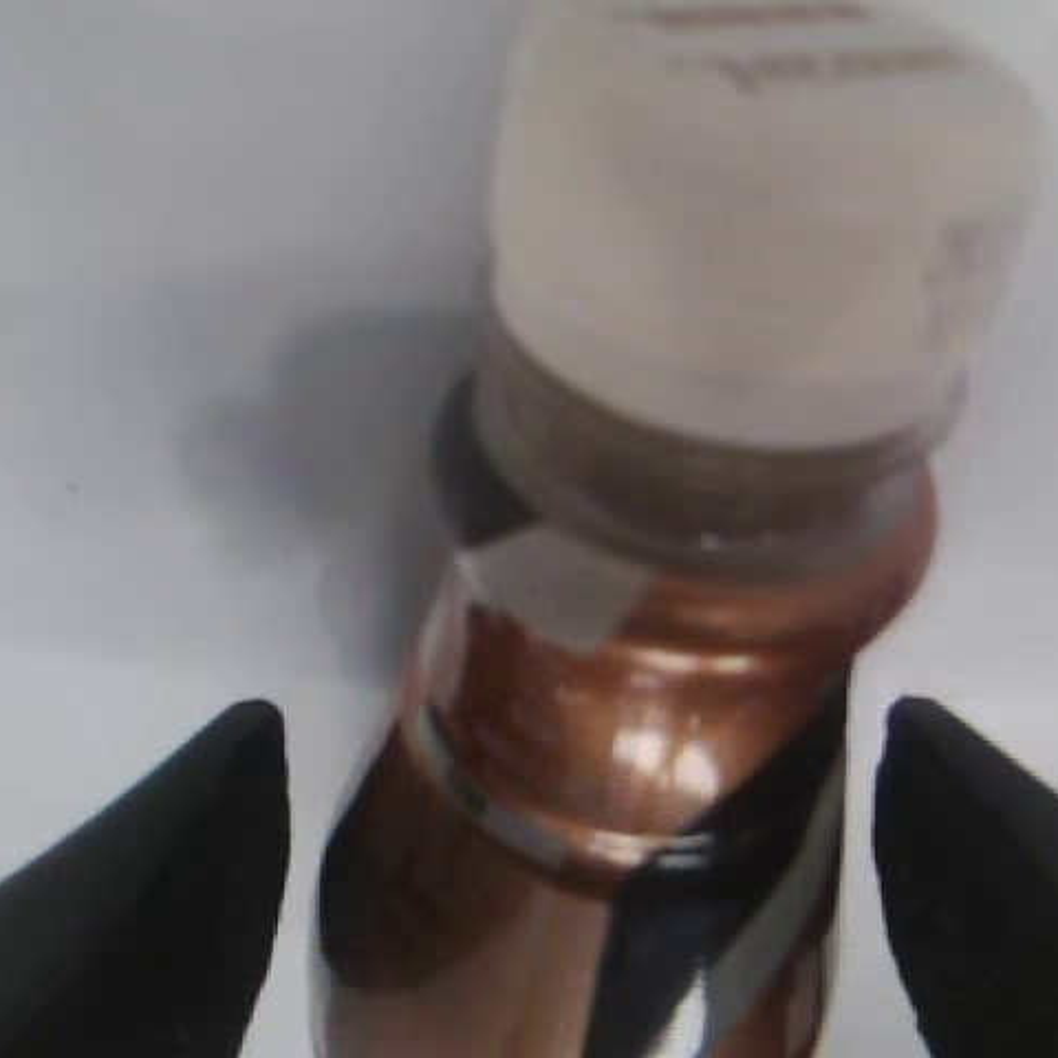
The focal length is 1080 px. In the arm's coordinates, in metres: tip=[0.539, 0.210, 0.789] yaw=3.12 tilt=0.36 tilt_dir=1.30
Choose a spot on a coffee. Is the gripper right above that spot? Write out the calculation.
Coffee: at (629, 750)
Where the gripper would land: (596, 643)
Offset right in the picture ≈ 0.004 m
Offset up in the picture ≈ 0.037 m, ignoring height (the point only appears below the landing spot because of the viewpoint)
Picture right, in the arm's axes = (cos(yaw), sin(yaw)) = (cos(3.12), sin(3.12)) = (-1.000, 0.022)
Picture up, in the arm's axes = (-sin(yaw), cos(yaw)) = (-0.022, -1.000)
Move = offset right * picture right + offset up * picture up = 0.004 * (-1.000, 0.022) + 0.037 * (-0.022, -1.000) = (-0.005, -0.037) m
Target = tip + move = (0.539, 0.210) + (-0.005, -0.037) = (0.534, 0.173) m
Distance to move = sqrt((-0.005)^2 + (-0.037)^2) = 0.037 m
Lined up (within 0.02 m)? 0.037 >= 0.02, so no
